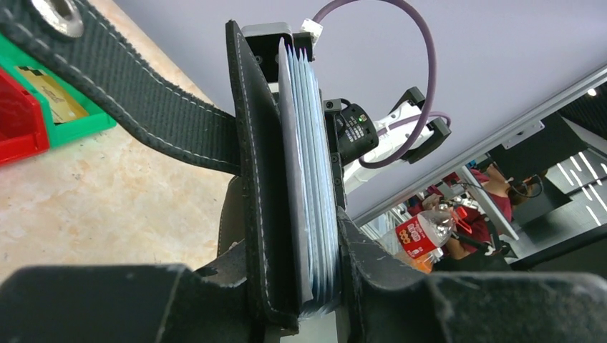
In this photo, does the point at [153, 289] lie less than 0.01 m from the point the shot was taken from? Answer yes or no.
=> No
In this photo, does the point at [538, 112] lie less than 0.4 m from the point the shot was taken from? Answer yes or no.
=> No
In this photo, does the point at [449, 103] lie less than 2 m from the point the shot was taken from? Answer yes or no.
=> Yes
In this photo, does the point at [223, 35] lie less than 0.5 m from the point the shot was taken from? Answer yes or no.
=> No
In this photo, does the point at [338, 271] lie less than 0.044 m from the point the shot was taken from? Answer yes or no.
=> No
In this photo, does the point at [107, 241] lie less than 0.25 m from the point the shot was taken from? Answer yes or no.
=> No
